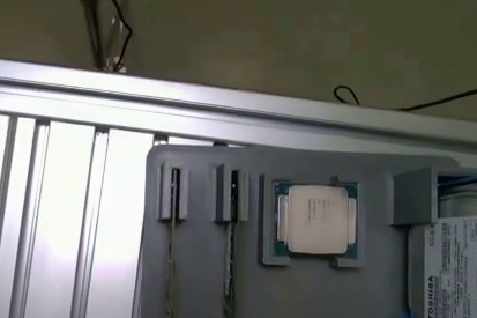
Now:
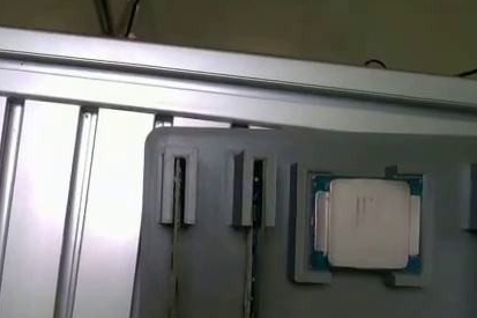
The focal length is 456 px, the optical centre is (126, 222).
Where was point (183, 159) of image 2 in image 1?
[178, 169]
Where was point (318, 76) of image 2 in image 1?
[279, 107]
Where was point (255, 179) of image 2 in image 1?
[233, 185]
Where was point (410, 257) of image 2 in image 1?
[349, 245]
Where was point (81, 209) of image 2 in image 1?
[95, 211]
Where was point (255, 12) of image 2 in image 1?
[228, 36]
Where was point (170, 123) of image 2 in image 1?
[165, 141]
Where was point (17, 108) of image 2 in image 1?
[42, 127]
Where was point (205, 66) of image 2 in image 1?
[192, 97]
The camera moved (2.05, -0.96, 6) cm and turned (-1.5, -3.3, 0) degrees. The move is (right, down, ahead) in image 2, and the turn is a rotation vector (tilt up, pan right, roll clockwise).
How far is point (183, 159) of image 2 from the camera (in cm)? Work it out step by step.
In image 1: (178, 169)
Lens distortion: small
With the camera's turn undone = (178, 169) rotated by (1.5, 3.3, 0) degrees = (205, 156)
Disparity in x = 205 − 183 = 22 px
Pixels from centre = 205 − 126 = 79 px
Depth = (focal length × move right − pixels from centre × move ahead) / disparity = (456 × 2.05 − 79 × 6) / 22 = (934.8 − 474) / 22 = 460.8 / 22 = 20.9 cm
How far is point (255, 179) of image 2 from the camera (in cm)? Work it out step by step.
In image 1: (233, 185)
Lens distortion: small
With the camera's turn undone = (233, 185) rotated by (1.5, 3.3, 0) degrees = (261, 172)
Disparity in y = 172 − 179 = -7 px, too small to triangulate
Estimated depth ≈ 20.9 cm
